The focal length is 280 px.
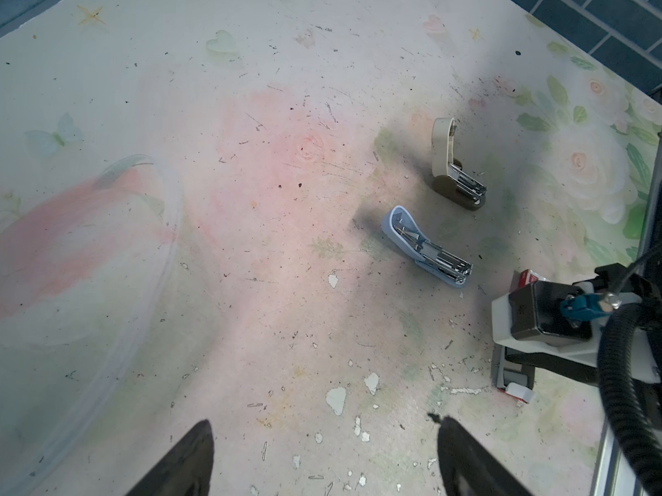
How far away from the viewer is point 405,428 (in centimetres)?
23.9

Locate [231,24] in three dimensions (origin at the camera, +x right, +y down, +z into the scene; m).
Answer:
(-0.121, -0.249, 0.352)

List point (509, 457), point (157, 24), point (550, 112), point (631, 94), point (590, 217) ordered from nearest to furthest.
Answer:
1. point (509, 457)
2. point (157, 24)
3. point (590, 217)
4. point (550, 112)
5. point (631, 94)

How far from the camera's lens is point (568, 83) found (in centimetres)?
44.3

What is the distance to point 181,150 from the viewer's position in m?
0.28

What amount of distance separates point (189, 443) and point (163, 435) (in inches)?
6.90

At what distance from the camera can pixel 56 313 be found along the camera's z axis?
8.50 inches

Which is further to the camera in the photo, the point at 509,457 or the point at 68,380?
the point at 509,457

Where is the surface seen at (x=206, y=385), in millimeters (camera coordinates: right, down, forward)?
(-102, 106, 219)

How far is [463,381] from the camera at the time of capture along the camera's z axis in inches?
10.37

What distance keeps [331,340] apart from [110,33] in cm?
38.7

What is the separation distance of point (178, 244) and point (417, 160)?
0.894ft

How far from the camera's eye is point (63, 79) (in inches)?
11.26

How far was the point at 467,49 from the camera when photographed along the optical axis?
16.62 inches

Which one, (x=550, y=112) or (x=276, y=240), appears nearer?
(x=276, y=240)

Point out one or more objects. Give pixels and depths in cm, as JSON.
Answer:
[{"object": "blue stapler", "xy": [426, 246], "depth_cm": 28.1}]

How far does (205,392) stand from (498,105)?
47.3 cm

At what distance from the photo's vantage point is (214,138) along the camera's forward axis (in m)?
0.30
